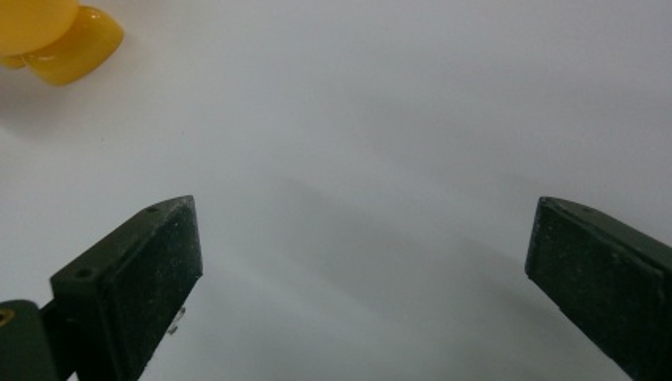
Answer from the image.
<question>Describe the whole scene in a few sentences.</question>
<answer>A pale, smooth surface fills most of the view, with soft shadows across it. Two dark gripper jaws reach in from the lower left and right sides. A glossy yellow object is partly visible in the upper left corner.</answer>
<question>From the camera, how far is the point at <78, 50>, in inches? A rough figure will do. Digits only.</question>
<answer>7</answer>
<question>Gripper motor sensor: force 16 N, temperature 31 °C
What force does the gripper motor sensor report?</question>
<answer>16 N</answer>
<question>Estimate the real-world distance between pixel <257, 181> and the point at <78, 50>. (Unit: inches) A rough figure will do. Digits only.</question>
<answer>5</answer>
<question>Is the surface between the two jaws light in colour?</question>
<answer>Yes, it is a pale whitish grey.</answer>
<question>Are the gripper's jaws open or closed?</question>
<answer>Open</answer>
